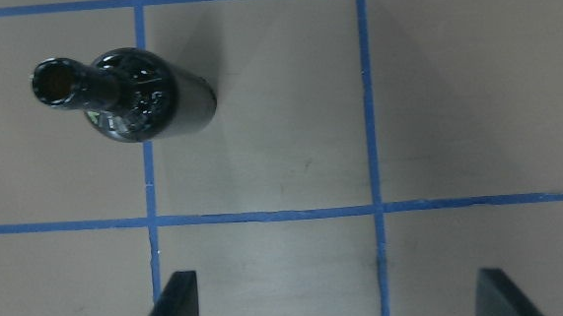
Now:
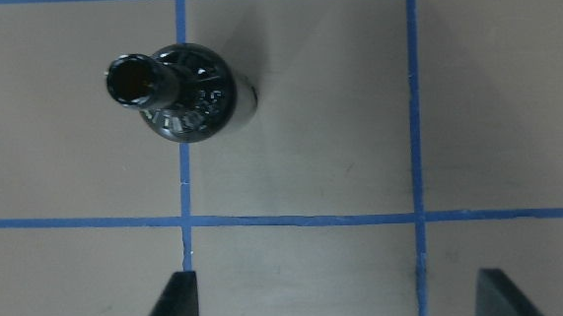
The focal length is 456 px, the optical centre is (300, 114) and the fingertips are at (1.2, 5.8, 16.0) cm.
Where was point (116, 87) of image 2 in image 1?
[41, 89]
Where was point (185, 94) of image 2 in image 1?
[125, 95]
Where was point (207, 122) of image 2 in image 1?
[151, 122]
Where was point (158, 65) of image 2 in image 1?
[88, 69]
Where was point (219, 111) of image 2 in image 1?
[161, 111]
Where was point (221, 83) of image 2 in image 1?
[162, 84]
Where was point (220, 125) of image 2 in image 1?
[164, 124]
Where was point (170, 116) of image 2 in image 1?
[112, 117]
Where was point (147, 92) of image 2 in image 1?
[71, 94]
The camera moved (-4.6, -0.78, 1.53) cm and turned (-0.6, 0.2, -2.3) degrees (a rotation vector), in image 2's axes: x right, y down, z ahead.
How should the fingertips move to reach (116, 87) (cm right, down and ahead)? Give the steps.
Same point in image 1: (41, 89)
Lens distortion: small
Corrected for the turn = (41, 89) rotated by (0.6, -0.2, 2.3) degrees = (40, 74)
Parallax in x = 40 − 116 = -76 px
Pixels from centre = 40 − 300 = -260 px
Depth = (focal length × move right − pixels from centre × move ahead) / parallax = (456 × (-4.6) − (-260) × 1.53) / (-76) = (-2097.6 − (-397.8)) / (-76) = -1699.8 / (-76) = 22.4 cm
Right of the camera = (x − centre x) × depth / focal length = (116 − 300) × 22.4 / 456 = -9.0 cm
Down from the camera = (y − centre y) × depth / focal length = (87 − 114) × 22.4 / 456 = -1.3 cm
From the fingertips = (right, down, depth) − fingertips = (-9.0, -1.3, 22.4) − (1.2, 5.8, 16.0) = (-10.2, -7.1, 6.4) cm
Between the fingers? no
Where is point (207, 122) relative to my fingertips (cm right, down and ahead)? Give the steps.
Same point in image 1: (151, 122)
Lens distortion: small
Corrected for the turn = (151, 122) rotated by (0.6, -0.2, 2.3) degrees = (149, 111)
Parallax in x = 149 − 207 = -58 px
Pixels from centre = 149 − 300 = -151 px
Depth = (focal length × move right − pixels from centre × move ahead) / parallax = (456 × (-4.6) − (-151) × 1.53) / (-58) = (-2097.6 − (-231.03)) / (-58) = -1866.57 / (-58) = 32.2 cm
Right of the camera = (x − centre x) × depth / focal length = (207 − 300) × 32.2 / 456 = -6.6 cm
Down from the camera = (y − centre y) × depth / focal length = (122 − 114) × 32.2 / 456 = 0.6 cm
From the fingertips = (right, down, depth) − fingertips = (-6.6, 0.6, 32.2) − (1.2, 5.8, 16.0) = (-7.8, -5.2, 16.2) cm
Between the fingers? no
